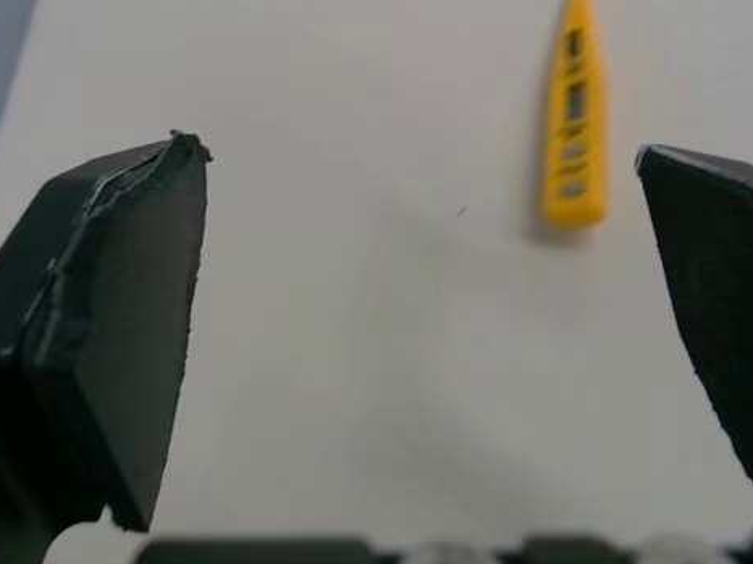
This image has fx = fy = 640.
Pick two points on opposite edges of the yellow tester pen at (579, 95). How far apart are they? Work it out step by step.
Actual size ≈ 1.9 cm
Edge pixels: (548, 95), (603, 95)
Size in pixels = 603 - 548 = 55 px
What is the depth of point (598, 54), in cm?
23.6
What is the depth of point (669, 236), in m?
0.092
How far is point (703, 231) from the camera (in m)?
0.081
